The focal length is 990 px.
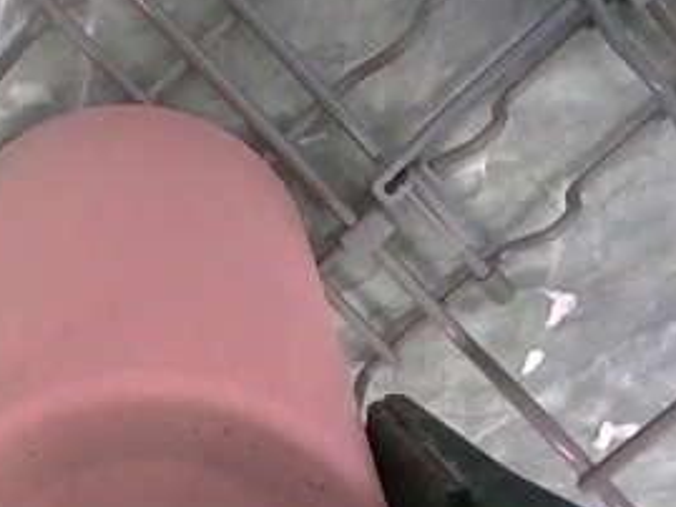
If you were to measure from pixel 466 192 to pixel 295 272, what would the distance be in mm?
107

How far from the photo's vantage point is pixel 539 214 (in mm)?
257

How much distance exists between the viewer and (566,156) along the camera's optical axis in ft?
0.83

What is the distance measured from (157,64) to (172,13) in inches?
0.46

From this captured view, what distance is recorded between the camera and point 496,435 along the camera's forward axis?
0.27 metres

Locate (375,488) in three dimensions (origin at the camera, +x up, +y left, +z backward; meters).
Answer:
(-0.028, -0.004, -0.117)

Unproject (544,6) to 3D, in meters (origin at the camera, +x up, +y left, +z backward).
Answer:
(0.057, -0.047, -0.242)

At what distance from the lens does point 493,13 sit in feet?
0.79

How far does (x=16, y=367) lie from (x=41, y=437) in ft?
0.04

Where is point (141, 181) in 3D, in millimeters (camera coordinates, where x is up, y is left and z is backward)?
(11, 31, -153)

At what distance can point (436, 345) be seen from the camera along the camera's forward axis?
261 mm

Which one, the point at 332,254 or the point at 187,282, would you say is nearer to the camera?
the point at 187,282

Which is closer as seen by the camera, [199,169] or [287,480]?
[287,480]

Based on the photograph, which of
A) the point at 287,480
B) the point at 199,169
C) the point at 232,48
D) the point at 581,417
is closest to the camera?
the point at 287,480

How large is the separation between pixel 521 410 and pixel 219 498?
176mm

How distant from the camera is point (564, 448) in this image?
27.8 cm

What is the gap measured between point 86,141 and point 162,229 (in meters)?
0.04

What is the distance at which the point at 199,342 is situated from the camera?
113 millimetres

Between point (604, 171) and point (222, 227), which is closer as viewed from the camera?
point (222, 227)

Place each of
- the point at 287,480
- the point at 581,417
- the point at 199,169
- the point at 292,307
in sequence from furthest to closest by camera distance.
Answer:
1. the point at 581,417
2. the point at 199,169
3. the point at 292,307
4. the point at 287,480

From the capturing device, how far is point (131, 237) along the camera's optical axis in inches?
5.34

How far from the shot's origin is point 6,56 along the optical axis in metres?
0.22
